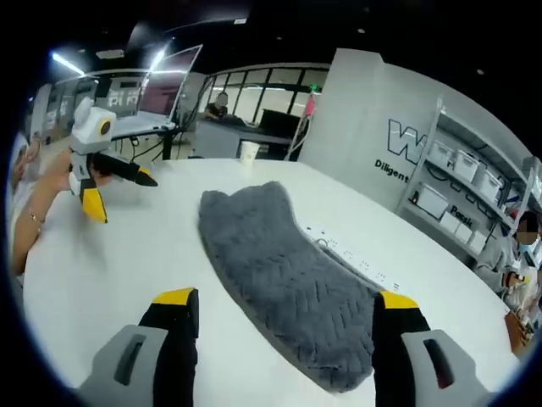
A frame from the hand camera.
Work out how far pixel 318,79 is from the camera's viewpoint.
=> Approx. 2.86m.
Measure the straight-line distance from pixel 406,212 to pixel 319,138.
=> Approx. 1.63m.
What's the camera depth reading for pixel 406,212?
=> Approx. 1.94m.
